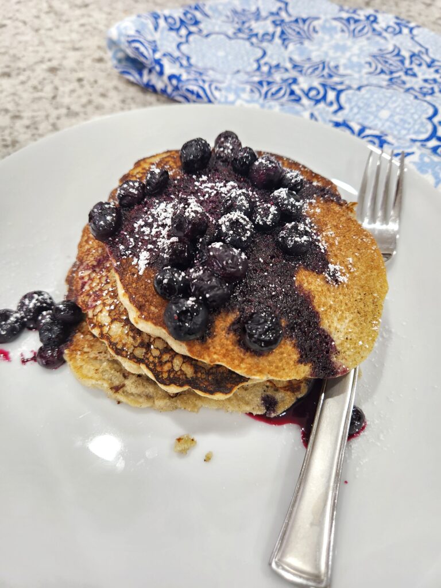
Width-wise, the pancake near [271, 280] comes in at 10.5 centimeters.
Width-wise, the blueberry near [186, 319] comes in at 1.4 centimeters.
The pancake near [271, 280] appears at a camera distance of 21.1 centimeters.
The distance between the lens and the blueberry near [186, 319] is 19.5 centimeters.
